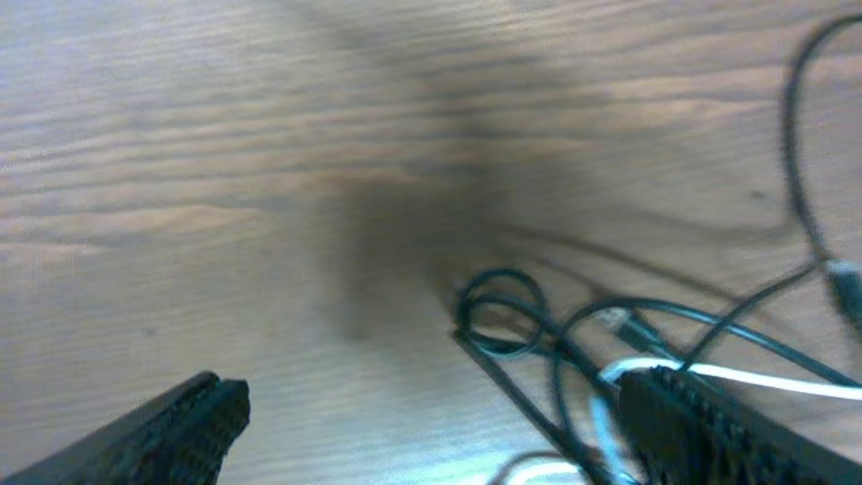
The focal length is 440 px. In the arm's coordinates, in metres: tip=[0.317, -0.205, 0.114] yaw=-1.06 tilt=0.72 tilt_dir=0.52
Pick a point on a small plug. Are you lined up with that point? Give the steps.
Small plug: at (842, 271)
Going straight down, the gripper lands at: (433, 379)
Gap right in the picture: about 0.205 m
Gap up in the picture: about 0.053 m
Picture right, in the arm's axes = (cos(yaw), sin(yaw)) = (cos(-1.06), sin(-1.06)) = (0.489, -0.872)
Picture up, in the arm's axes = (-sin(yaw), cos(yaw)) = (0.872, 0.489)
Move = gap right * picture right + gap up * picture up = 0.205 * (0.489, -0.872) + 0.053 * (0.872, 0.489) = (0.146, -0.153) m
Goal = tip + move = (0.317, -0.205) + (0.146, -0.153) = (0.463, -0.358) m
Distance to move = sqrt(0.146^2 + (-0.153)^2) = 0.211 m
Lined up (within 0.02 m)? 0.211 >= 0.02, so no
